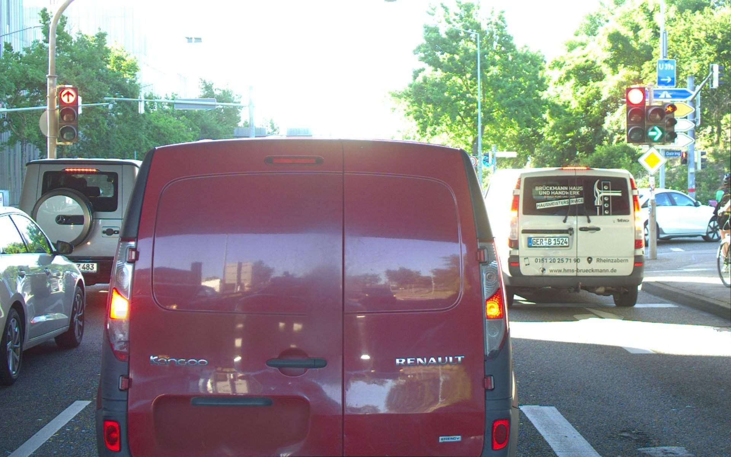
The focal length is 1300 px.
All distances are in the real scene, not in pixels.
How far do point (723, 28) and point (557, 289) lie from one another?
56167 millimetres

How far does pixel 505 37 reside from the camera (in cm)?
7402

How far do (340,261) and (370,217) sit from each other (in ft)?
0.68

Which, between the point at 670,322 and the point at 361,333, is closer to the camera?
the point at 361,333

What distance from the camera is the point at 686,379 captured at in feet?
36.2

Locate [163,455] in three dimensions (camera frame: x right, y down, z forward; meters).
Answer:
(-0.76, 0.88, 5.00)

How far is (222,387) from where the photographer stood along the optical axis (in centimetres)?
506

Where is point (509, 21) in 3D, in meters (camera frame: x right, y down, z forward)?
(8.10, -11.08, 71.83)

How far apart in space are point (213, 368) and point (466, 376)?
3.24 ft

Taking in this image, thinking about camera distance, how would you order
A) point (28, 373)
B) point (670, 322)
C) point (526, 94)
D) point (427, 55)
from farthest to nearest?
point (427, 55), point (526, 94), point (670, 322), point (28, 373)

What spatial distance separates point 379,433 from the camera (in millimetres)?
5084

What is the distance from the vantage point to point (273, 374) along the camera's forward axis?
5.09 m

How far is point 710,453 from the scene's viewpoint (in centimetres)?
791

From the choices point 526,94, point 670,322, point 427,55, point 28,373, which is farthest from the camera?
point 427,55

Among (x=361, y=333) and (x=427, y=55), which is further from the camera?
(x=427, y=55)

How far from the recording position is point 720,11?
70.5 metres

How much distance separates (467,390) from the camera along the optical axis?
5.11m

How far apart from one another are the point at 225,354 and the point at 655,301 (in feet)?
46.7

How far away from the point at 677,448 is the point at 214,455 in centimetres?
399

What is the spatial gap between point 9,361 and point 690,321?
8864mm

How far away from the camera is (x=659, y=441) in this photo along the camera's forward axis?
829cm

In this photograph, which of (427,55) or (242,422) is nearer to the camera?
(242,422)

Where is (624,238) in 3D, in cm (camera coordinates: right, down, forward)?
(329, 18, 1640)
